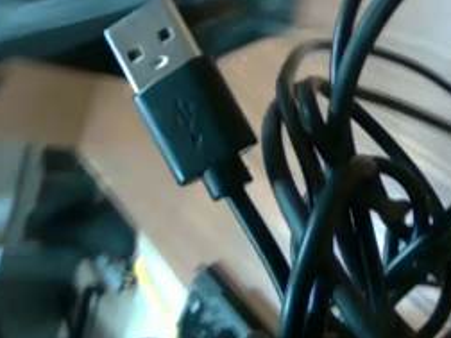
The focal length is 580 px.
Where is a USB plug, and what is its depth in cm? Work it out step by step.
Pixel: (187, 102)
Edge pixels: (146, 121), (223, 79)
Apparent size = sqrt((223 - 146)^2 + (121 - 79)^2) = 88 px
True size ≈ 1.6 cm
Depth = focal length * true size / apparent size = 580 * 1.6 / 88 = 10.5 cm
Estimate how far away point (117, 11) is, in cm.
17.1
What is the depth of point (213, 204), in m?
0.60
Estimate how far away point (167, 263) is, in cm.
67.3
